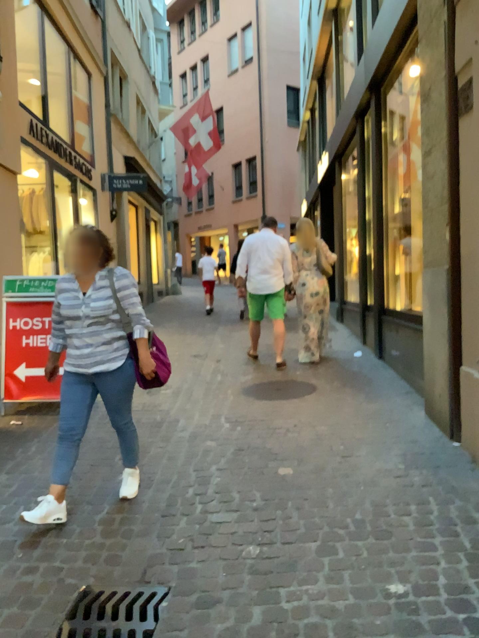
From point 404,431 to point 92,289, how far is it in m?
2.42

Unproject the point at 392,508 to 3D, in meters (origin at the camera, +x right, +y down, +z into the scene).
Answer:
(0.78, 1.01, 2.73)

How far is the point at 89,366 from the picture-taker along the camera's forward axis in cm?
285

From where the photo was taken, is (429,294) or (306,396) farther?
(306,396)

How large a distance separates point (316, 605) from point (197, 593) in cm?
49

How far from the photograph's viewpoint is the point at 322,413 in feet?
14.4

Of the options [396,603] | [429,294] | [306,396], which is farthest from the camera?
[306,396]

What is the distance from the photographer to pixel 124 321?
112 inches

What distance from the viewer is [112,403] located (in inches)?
118

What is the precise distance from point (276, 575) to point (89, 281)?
5.61ft

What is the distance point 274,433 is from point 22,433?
6.36 feet

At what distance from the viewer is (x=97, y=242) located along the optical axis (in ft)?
9.25

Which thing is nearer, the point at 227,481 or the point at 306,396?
the point at 227,481

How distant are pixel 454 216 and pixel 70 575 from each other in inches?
115

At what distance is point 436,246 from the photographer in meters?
3.51

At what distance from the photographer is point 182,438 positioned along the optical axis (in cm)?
394

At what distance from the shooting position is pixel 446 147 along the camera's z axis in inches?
131

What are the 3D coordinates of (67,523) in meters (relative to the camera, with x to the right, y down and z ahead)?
(-0.88, 1.09, 2.75)

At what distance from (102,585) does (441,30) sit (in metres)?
3.52

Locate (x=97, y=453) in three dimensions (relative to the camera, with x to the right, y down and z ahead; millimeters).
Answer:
(-968, 972, 3662)

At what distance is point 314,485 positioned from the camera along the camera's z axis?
3.05 meters

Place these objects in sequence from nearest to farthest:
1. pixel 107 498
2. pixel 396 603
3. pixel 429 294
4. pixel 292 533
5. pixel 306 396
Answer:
1. pixel 396 603
2. pixel 292 533
3. pixel 107 498
4. pixel 429 294
5. pixel 306 396
